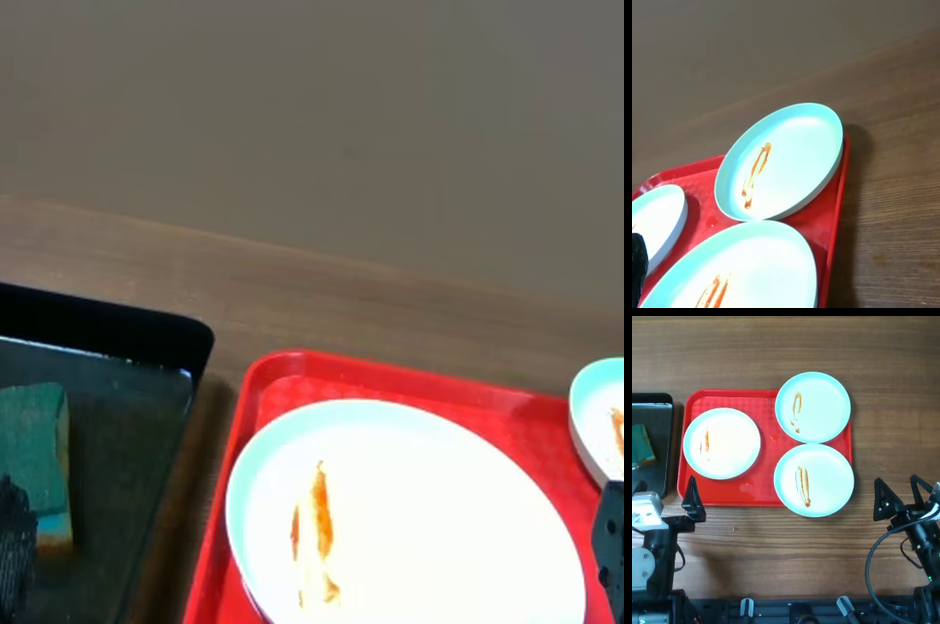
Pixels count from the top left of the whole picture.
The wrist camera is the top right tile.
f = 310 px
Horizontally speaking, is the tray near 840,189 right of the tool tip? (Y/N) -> Y
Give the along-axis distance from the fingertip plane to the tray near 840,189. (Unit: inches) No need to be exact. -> 7in
